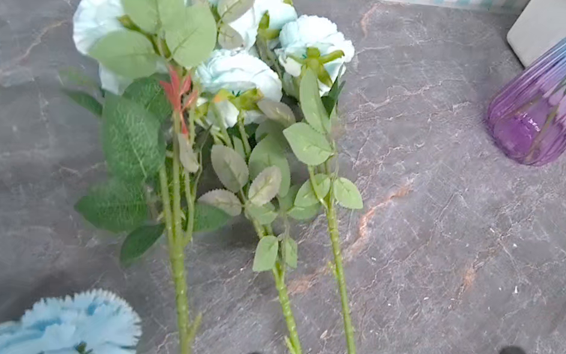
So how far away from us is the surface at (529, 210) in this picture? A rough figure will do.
The estimated depth of the surface at (529, 210) from the camera is 42 cm.
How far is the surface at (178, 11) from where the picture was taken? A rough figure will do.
Looking through the camera, the surface at (178, 11) is about 29 cm away.
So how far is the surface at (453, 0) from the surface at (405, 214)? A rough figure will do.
The vector from the surface at (453, 0) to the surface at (405, 214) has a length of 45 cm.
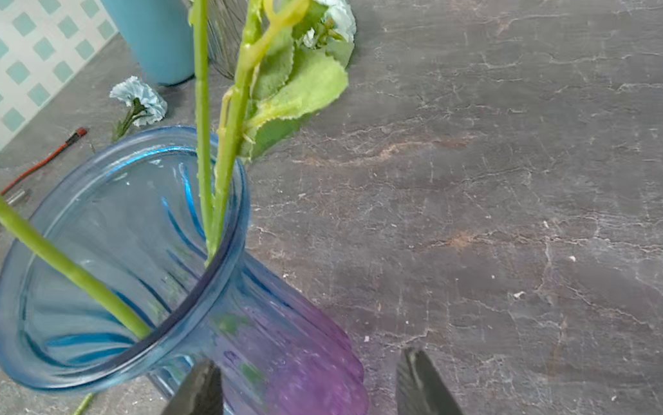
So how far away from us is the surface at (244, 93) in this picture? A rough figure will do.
The estimated depth of the surface at (244, 93) from the camera is 12 cm.
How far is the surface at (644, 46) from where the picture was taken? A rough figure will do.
Looking through the camera, the surface at (644, 46) is about 43 cm away.
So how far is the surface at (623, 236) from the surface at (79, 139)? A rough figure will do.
The vector from the surface at (623, 236) to the surface at (79, 139) has a length of 64 cm.
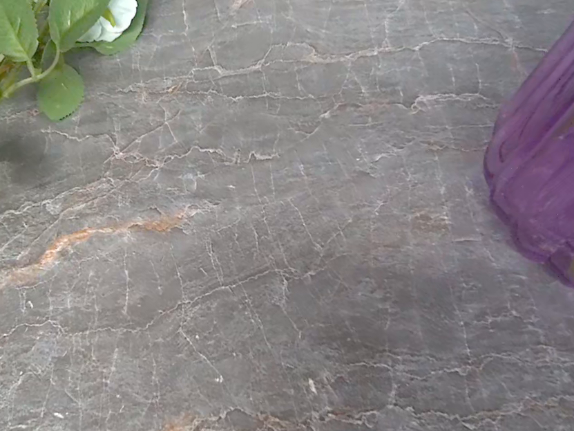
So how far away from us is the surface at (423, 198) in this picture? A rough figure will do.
The estimated depth of the surface at (423, 198) from the camera is 25 cm.
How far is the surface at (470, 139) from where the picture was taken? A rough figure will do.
Looking through the camera, the surface at (470, 139) is about 27 cm away.
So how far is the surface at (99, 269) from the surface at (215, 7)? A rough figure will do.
The vector from the surface at (99, 269) to the surface at (215, 7) has a length of 19 cm.
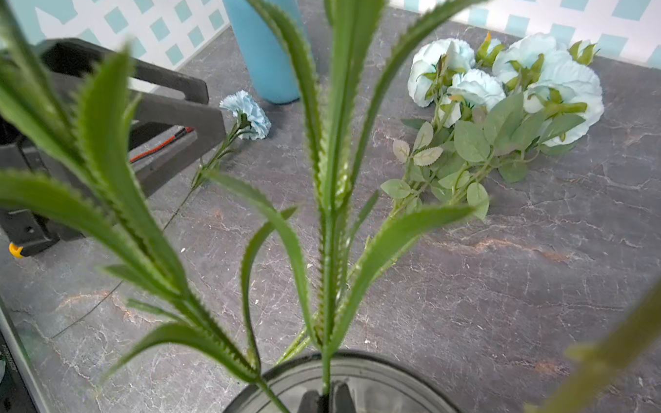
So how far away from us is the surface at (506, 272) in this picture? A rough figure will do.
The estimated depth of the surface at (506, 272) from the camera is 32 cm.
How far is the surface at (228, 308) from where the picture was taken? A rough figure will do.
Looking through the camera, the surface at (228, 308) is about 35 cm away.
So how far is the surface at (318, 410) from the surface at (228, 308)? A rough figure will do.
The vector from the surface at (318, 410) to the surface at (228, 308) has a length of 30 cm.
